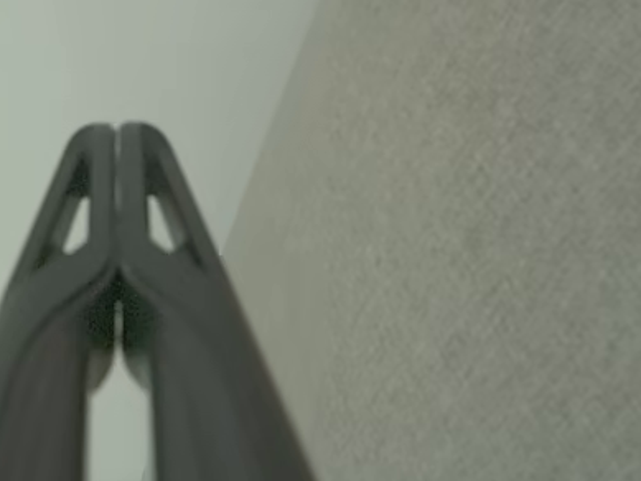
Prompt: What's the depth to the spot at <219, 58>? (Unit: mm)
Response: 677 millimeters

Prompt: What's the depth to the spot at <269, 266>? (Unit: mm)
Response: 440 millimeters

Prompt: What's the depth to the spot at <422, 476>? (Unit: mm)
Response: 279 millimeters

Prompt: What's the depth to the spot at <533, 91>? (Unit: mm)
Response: 243 millimeters

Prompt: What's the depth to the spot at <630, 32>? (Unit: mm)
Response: 213 millimeters

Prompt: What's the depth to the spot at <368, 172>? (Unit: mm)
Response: 335 millimeters

